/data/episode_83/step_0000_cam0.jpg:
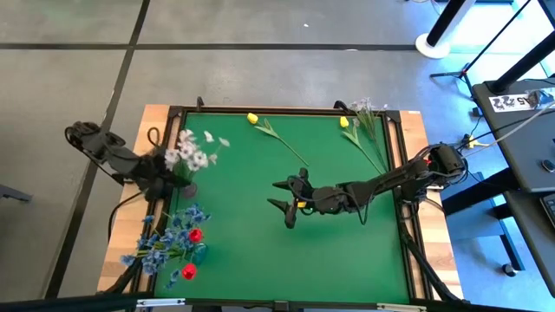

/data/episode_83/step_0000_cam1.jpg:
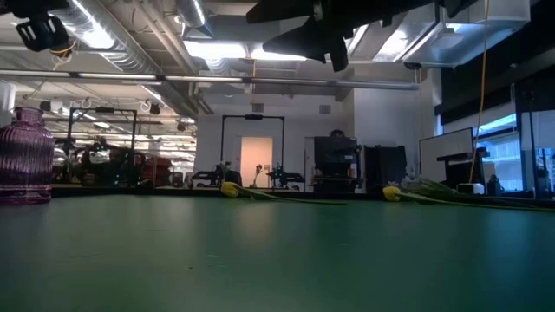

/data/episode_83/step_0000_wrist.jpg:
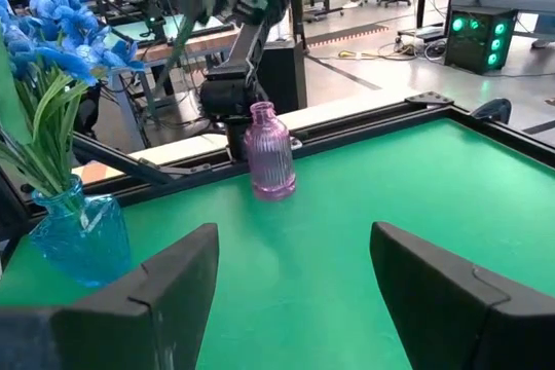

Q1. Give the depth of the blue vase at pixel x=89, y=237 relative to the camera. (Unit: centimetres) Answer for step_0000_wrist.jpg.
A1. ~33.1 cm.

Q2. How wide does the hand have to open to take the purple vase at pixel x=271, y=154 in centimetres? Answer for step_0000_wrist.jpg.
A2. ~5.9 cm.

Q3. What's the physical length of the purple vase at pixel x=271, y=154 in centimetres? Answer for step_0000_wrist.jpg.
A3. ~13.2 cm.

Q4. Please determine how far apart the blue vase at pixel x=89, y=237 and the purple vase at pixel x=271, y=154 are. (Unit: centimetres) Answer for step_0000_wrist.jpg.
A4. ~22.7 cm.

